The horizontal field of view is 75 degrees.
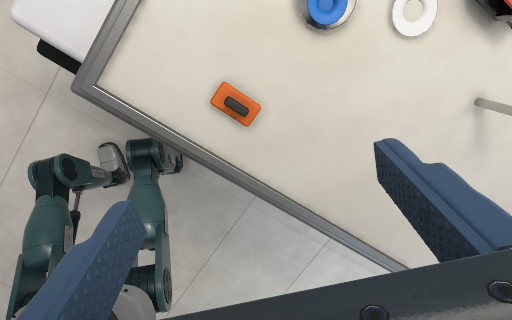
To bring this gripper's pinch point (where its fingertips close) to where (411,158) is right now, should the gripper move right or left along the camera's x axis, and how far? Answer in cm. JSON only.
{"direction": "right", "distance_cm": 5.8}

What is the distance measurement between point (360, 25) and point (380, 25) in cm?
4.0

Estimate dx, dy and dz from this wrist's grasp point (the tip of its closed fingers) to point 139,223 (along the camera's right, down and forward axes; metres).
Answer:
(-0.053, 0.016, 0.001)

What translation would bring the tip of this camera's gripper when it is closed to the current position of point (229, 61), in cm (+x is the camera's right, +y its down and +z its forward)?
(-4.8, -19.6, 45.9)

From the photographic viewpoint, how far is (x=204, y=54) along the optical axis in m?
0.601

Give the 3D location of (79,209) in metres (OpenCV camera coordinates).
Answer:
(-0.823, 0.231, 1.543)

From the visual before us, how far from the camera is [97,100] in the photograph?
615 mm

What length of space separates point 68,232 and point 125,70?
542mm

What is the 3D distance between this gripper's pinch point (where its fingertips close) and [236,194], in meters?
1.481

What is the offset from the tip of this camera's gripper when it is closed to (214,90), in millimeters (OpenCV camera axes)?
(-78, -145, 475)

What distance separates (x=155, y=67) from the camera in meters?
0.598

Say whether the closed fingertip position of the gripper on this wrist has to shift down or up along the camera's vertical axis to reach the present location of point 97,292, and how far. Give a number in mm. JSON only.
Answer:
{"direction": "down", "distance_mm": 32}

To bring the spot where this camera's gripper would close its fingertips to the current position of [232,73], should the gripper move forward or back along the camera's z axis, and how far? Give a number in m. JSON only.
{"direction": "forward", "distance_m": 0.468}

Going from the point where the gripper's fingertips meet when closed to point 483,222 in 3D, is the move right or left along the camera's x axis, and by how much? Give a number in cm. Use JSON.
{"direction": "right", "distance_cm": 5.8}

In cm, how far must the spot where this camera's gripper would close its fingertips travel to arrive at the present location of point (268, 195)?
56.8

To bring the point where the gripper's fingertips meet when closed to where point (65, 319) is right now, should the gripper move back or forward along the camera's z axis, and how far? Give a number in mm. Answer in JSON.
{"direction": "back", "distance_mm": 57}

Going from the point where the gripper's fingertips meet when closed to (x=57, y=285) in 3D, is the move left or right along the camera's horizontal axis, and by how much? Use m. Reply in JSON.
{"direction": "left", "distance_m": 0.062}

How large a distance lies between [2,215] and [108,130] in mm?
646

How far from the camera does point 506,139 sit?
75.2cm

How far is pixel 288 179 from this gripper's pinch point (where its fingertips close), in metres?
0.570
